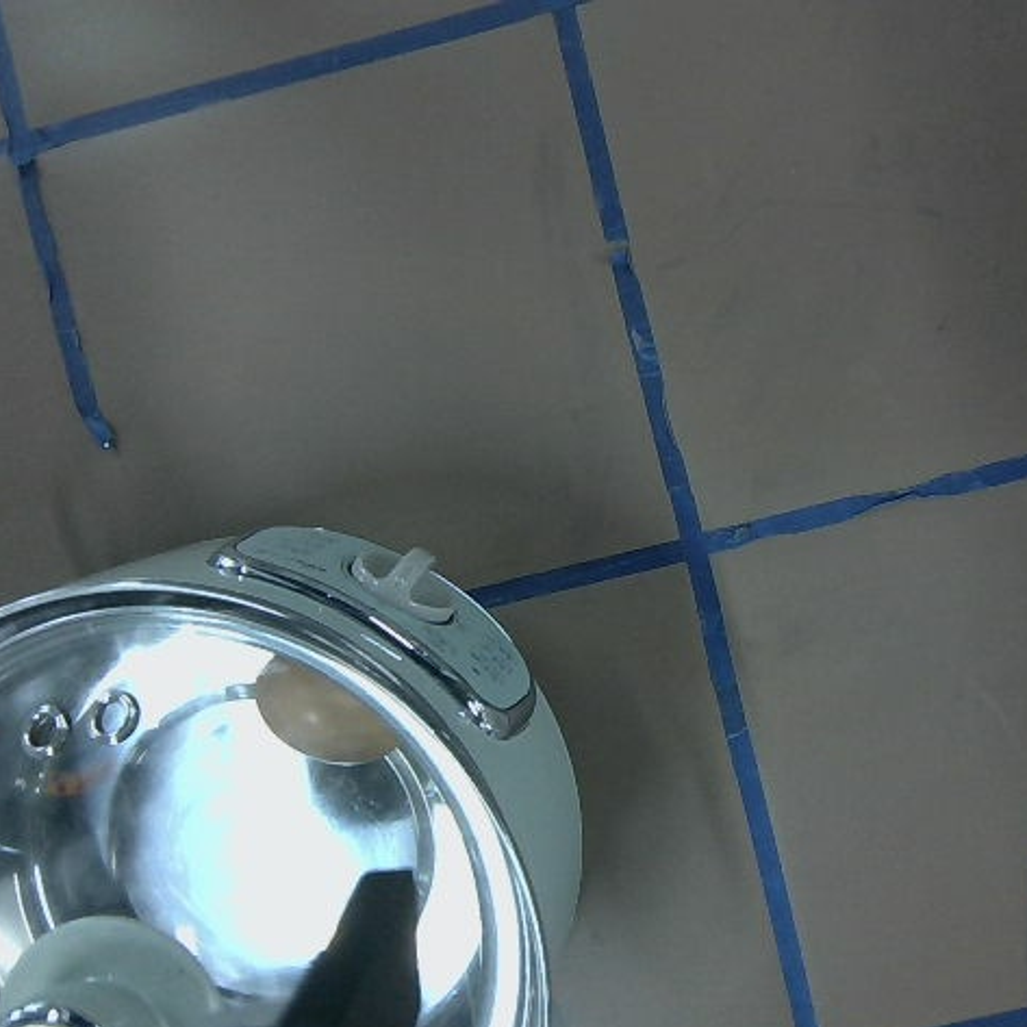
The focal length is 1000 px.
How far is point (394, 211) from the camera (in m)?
0.425
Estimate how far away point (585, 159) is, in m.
0.421
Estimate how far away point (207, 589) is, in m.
0.313
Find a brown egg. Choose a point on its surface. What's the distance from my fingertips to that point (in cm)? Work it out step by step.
Where the fingertips would meet: pixel (719, 891), depth ~ 16.0 cm
Brown egg: pixel (307, 711), depth ~ 36.6 cm
Forward = object depth - fingertip depth = 36.6 - 16.0 = 20.6 cm
Right of the fingertips ~ -13.6 cm
Down from the fingertips ~ 1.2 cm
Straight-line distance = sqrt(forward**2 + right**2 + down**2) = sqrt(20.6**2 + (-13.6)**2 + 1.2**2) = 24.7 cm
